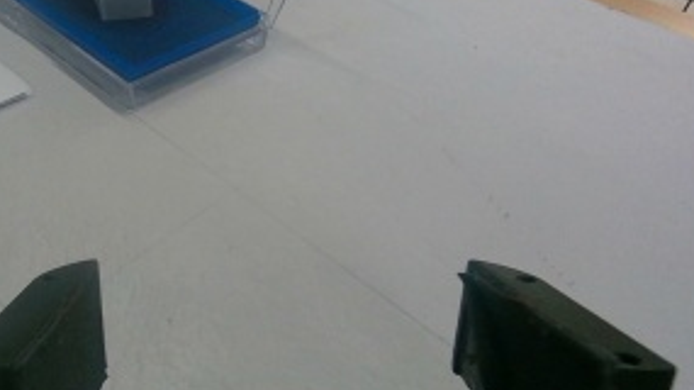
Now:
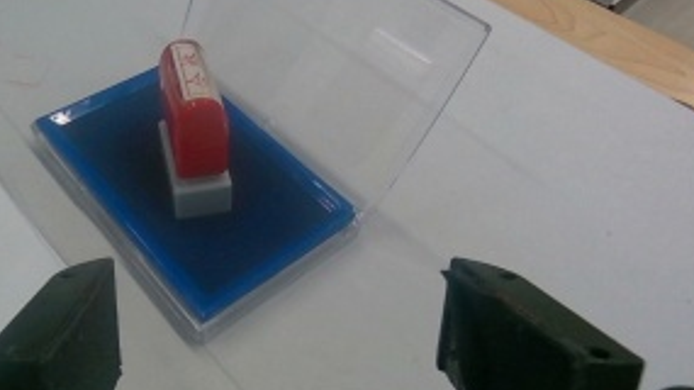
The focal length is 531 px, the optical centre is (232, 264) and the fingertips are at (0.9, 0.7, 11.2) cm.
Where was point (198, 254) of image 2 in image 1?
[126, 42]
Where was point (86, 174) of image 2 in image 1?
out of view
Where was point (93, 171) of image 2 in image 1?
out of view
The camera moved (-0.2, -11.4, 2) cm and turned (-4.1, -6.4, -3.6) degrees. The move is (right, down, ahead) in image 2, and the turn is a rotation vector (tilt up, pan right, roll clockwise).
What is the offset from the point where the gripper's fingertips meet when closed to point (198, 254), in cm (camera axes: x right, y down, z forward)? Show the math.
Match in image 1: (126, 42)
Lens distortion: small
With the camera's turn undone = (126, 42) rotated by (4.1, 6.4, 3.6) degrees = (200, -5)
Parallax in y = -5 - 254 = -259 px
Pixels from centre = -5 - 264 = -269 px
Depth = (focal length · move down - pixels from centre · move ahead) / parallax = (531 · (-11.4) - (-269) · 2) / (-259) = (-6053.4 - (-538)) / (-259) = -5515.4 / (-259) = 21.3 cm
Right of the camera = (x - centre x) · depth / focal length = (198 - 232) · 21.3 / 531 = -1.4 cm
Down from the camera = (y - centre y) · depth / focal length = (254 - 264) · 21.3 / 531 = -0.4 cm
From the fingertips = (right, down, depth) - fingertips = (-1.4, -0.4, 21.3) - (0.9, 0.7, 11.2) = (-2.3, -1.1, 10.1) cm
If I closed now, would that point be between the fingertips? no
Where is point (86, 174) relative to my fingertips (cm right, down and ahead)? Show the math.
Match in image 1: out of view, so can't triangulate
Depth ≈ 23.1 cm
Right of the camera = (x - centre x) · depth / focal length = (86 - 232) · 23.1 / 531 = -6.4 cm
Down from the camera = (y - centre y) · depth / focal length = (174 - 264) · 23.1 / 531 = -3.9 cm
From the fingertips = (right, down, depth) - fingertips = (-6.4, -3.9, 23.1) - (0.9, 0.7, 11.2) = (-7.3, -4.6, 11.9) cm
If I closed now, would that point be between the fingertips? no
